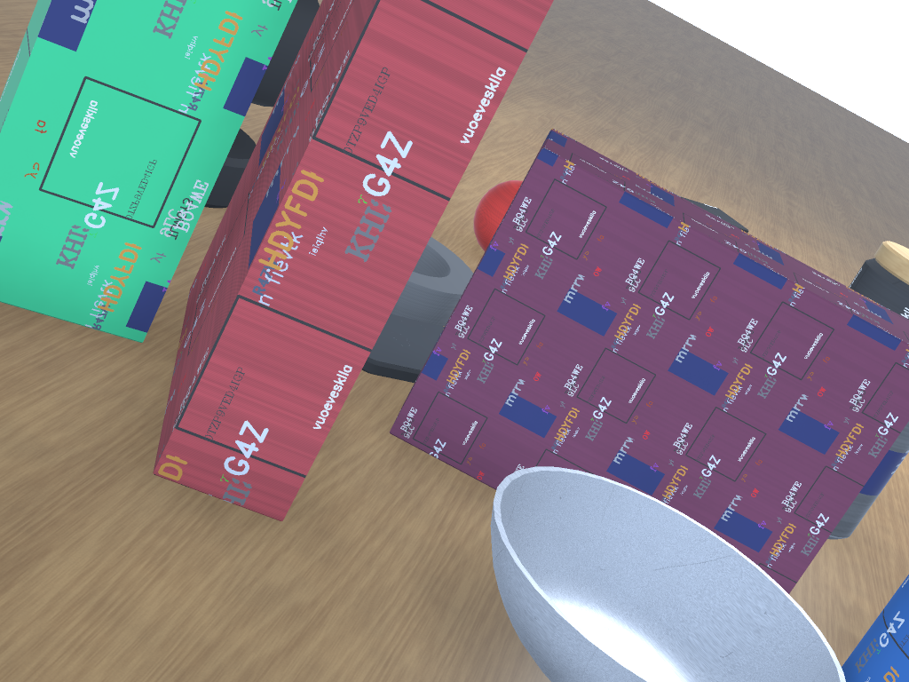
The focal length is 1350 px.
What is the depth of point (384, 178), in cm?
49.4
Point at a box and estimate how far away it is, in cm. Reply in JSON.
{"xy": [663, 362], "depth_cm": 64.2}
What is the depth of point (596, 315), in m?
0.640
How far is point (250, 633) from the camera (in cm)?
47.5
